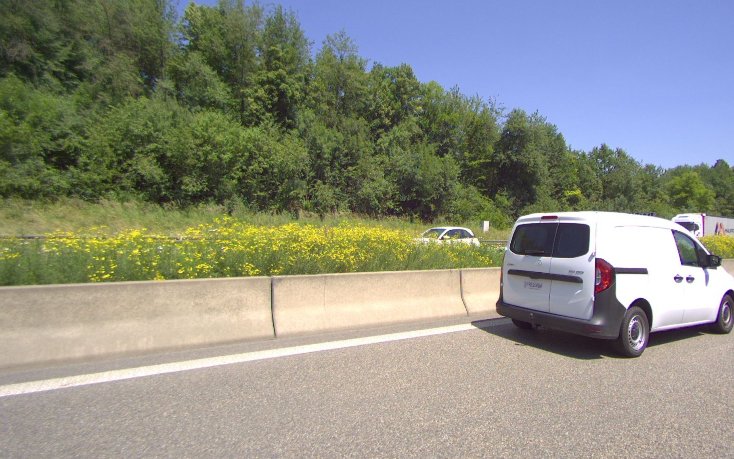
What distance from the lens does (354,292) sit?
6273 millimetres

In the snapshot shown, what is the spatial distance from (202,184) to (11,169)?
10.7 meters

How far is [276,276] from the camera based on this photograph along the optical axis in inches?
224

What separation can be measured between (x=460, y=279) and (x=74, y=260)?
5.10 metres

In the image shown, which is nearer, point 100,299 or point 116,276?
point 100,299

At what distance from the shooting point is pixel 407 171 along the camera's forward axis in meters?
40.3

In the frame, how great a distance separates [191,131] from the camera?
1172 inches

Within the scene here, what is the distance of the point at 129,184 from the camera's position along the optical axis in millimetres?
30236

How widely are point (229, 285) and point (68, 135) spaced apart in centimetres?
2853

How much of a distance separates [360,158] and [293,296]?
31.4 m

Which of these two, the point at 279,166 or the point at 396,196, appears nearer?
the point at 279,166

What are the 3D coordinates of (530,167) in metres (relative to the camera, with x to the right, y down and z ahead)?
(21.13, -7.67, 50.76)

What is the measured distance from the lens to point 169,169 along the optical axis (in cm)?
2903

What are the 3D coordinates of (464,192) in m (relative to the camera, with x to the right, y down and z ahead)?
(11.45, -4.14, 46.07)

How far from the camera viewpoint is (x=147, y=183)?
2926 cm

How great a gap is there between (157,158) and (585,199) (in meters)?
61.7

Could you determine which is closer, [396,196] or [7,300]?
[7,300]

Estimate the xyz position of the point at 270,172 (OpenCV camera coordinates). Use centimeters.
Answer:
(-833, -474, 3470)

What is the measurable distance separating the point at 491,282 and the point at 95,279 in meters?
5.07

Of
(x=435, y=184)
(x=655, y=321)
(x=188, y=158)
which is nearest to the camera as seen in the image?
(x=655, y=321)

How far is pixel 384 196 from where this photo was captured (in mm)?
36028

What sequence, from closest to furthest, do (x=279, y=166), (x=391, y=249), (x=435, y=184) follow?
(x=391, y=249)
(x=279, y=166)
(x=435, y=184)

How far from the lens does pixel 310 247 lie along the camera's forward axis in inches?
253
